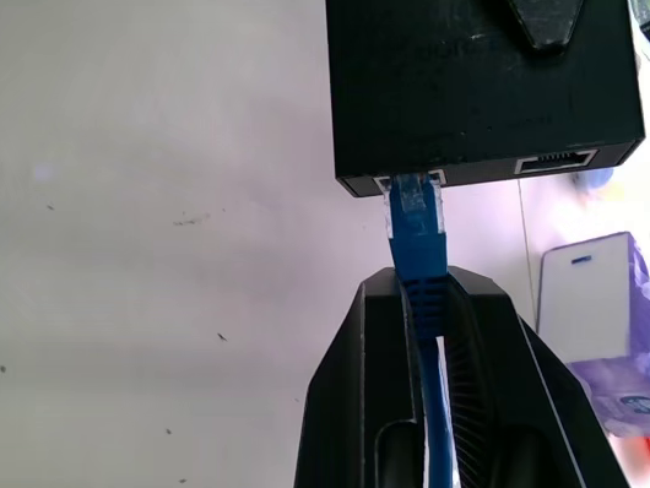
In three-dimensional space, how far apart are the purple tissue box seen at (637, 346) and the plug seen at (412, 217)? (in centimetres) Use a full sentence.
distance from the purple tissue box seen at (637, 346) to the plug seen at (412, 217) is roughly 25.1 centimetres
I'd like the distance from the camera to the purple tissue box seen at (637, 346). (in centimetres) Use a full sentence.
Along the camera's viewing axis, the purple tissue box seen at (637, 346) is 26.7 centimetres out.
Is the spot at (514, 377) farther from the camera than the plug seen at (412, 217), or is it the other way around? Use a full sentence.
In terms of distance to the camera, between the spot at (514, 377) and the plug seen at (412, 217) the larger belongs to the plug seen at (412, 217).
